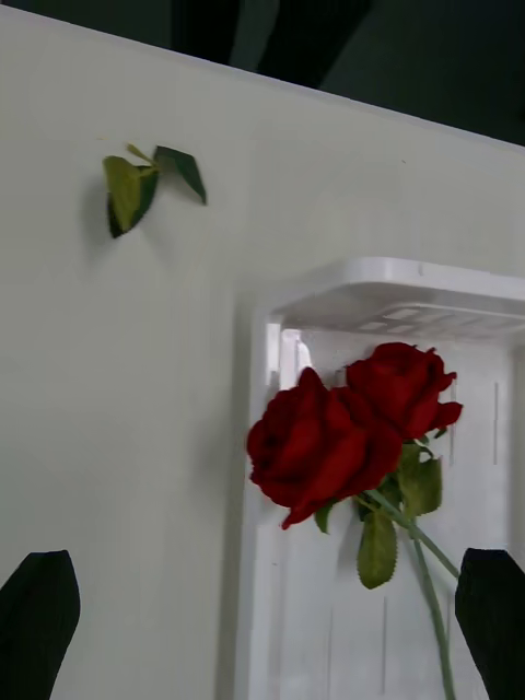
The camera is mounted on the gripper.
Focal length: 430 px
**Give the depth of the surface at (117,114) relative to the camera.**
31.3 cm

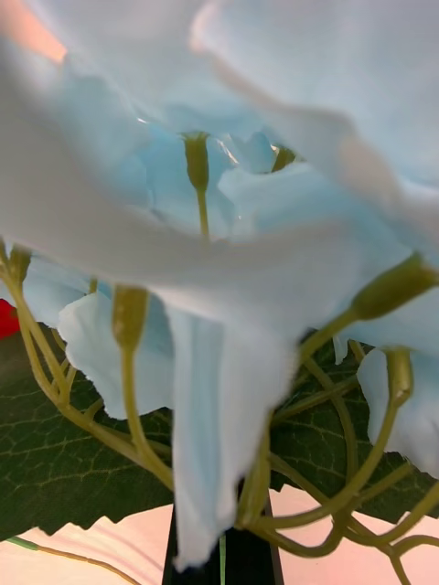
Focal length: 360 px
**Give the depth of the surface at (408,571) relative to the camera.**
22.2 cm

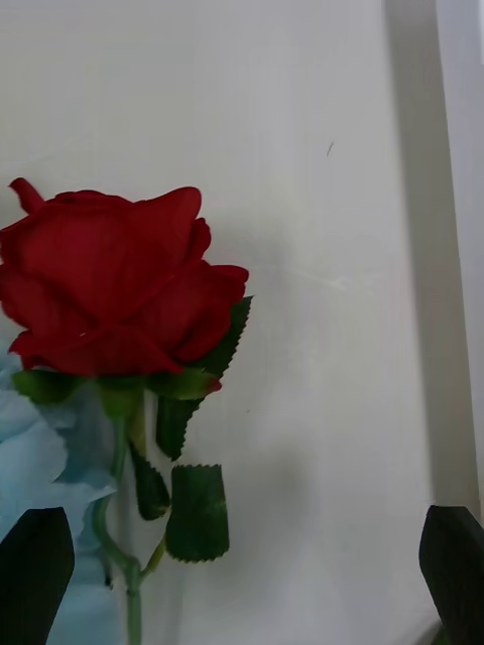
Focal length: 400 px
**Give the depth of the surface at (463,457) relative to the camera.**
17.2 cm

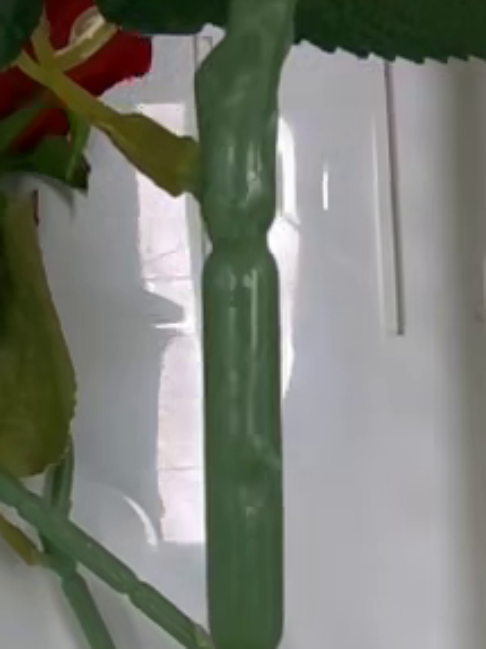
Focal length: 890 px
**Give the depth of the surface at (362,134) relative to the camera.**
23.7 cm

